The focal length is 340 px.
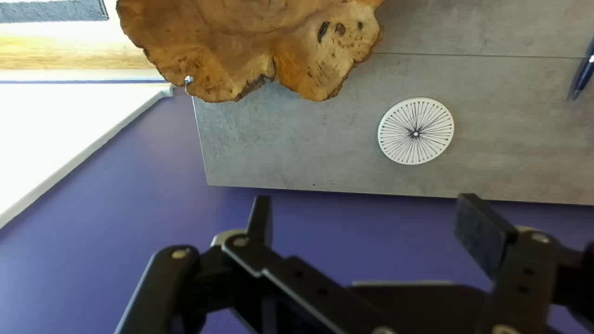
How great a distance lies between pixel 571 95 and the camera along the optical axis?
440mm

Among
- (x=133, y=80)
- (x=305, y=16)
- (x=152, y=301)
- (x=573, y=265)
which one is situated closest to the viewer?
(x=152, y=301)

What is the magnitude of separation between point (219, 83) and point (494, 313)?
1.335 ft

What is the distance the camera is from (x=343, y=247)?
18.77 inches

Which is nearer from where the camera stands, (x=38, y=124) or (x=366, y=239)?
(x=366, y=239)

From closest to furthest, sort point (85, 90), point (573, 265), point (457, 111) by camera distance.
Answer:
point (573, 265) < point (457, 111) < point (85, 90)

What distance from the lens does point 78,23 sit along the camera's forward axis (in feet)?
4.17

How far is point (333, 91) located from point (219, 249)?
1.081 ft

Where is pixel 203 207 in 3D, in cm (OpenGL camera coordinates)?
(-15.4, -6.3, -54.9)

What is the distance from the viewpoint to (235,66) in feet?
1.40

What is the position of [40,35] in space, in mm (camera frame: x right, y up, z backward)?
(-993, 512, -1309)

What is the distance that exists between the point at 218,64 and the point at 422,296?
15.62 inches

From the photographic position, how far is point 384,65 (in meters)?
0.44

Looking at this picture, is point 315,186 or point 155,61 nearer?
point 155,61

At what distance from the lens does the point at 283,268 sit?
0.09 m

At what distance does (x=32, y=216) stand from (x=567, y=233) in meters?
0.82

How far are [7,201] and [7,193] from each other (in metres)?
0.03

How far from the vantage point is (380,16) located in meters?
0.41

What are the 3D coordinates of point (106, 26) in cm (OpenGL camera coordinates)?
(-71.4, 52.8, -126.2)

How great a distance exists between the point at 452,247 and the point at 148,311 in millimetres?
470

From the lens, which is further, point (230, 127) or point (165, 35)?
point (230, 127)

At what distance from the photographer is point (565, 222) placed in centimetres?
51.4

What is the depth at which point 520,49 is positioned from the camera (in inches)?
16.40
